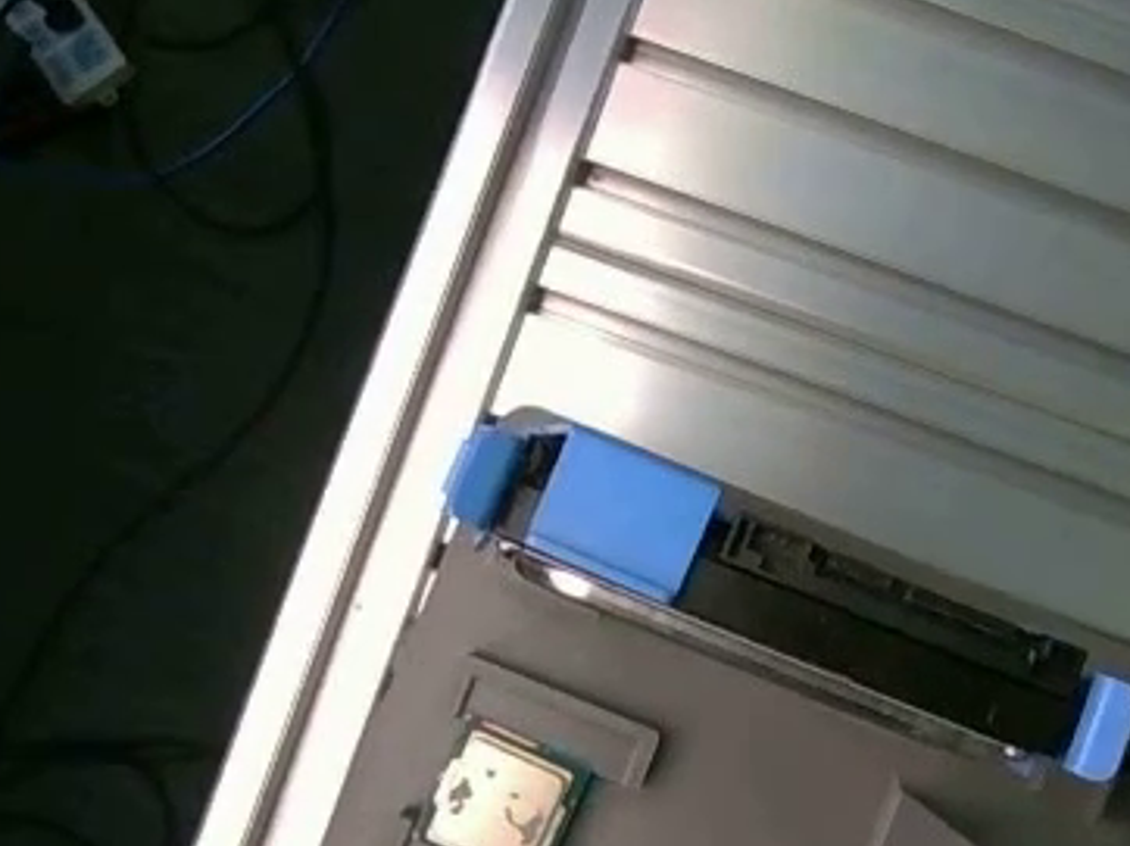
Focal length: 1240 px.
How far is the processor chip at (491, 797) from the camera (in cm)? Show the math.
Actual size ≈ 3.5 cm
Endpoints: (442, 774), (560, 830)
Size in the image = √((560 - 442)² + (830 - 774)²) = 131 px
Depth = focal length · actual size / size in the image = 1240 · 3.5 / 131 = 33.1 cm
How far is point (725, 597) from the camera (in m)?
0.201
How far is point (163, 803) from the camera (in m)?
1.169
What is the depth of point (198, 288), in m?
1.186
